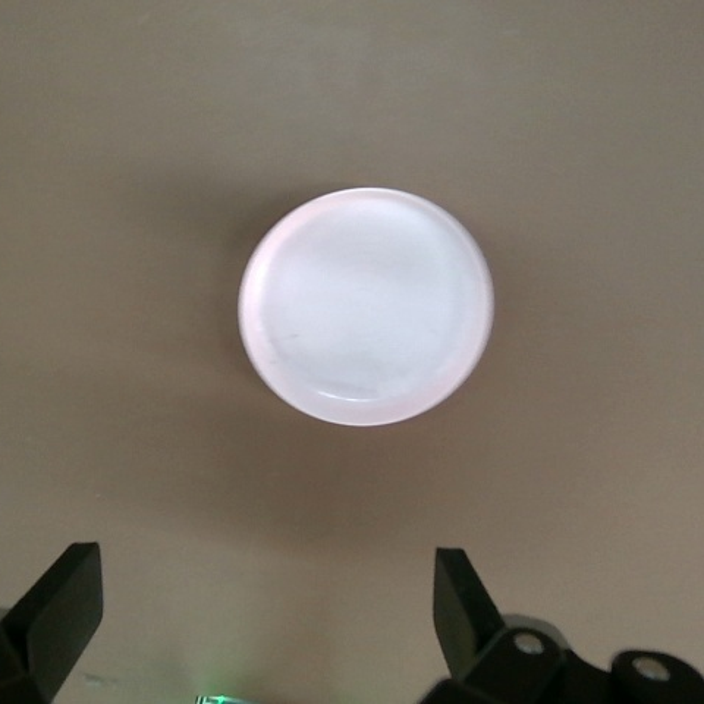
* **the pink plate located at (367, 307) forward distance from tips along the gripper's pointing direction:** 28.3 cm
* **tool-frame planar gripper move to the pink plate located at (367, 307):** right 5.8 cm, up 6.4 cm
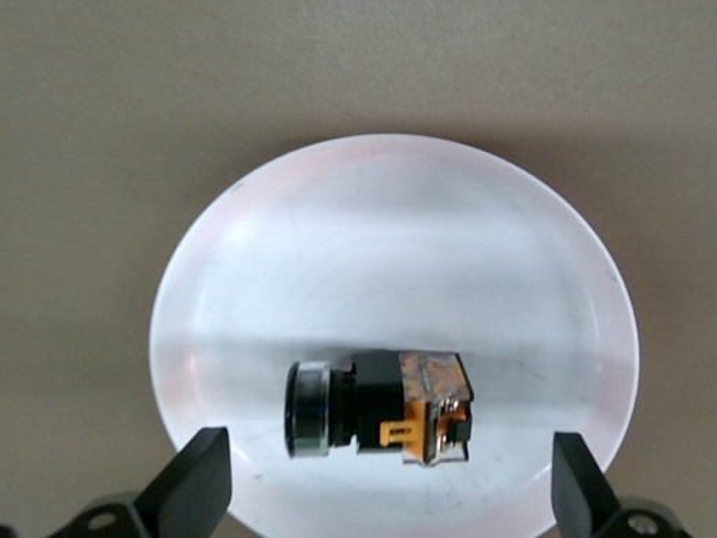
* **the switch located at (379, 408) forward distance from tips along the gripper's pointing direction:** 2.9 cm
